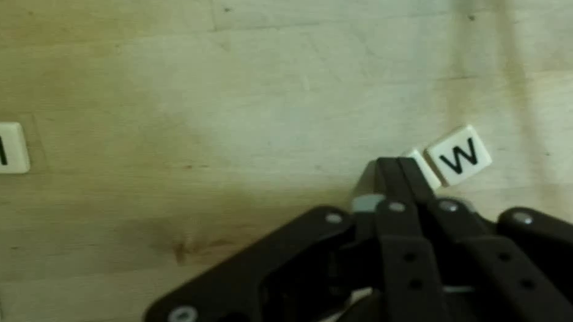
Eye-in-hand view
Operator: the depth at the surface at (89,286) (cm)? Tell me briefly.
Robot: The surface at (89,286) is at a depth of 19.6 centimetres.
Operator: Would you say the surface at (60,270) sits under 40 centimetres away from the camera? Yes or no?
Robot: yes
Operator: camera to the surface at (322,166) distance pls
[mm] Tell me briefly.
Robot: The distance from the camera to the surface at (322,166) is 173 millimetres.
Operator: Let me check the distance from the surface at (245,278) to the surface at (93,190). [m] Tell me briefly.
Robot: The surface at (245,278) and the surface at (93,190) sit about 0.104 metres from each other.
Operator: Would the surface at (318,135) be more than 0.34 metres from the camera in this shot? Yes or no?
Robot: no
